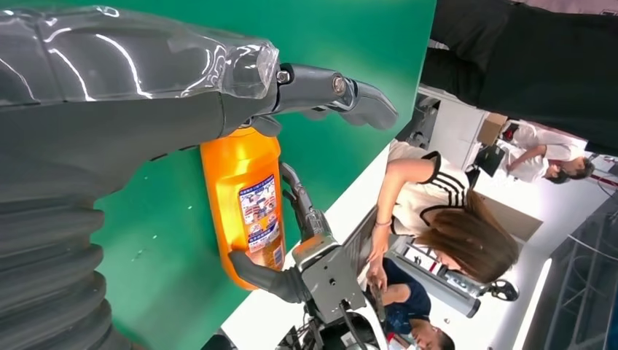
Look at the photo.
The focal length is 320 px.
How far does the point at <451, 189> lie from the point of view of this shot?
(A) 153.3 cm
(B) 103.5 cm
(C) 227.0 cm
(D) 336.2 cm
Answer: B
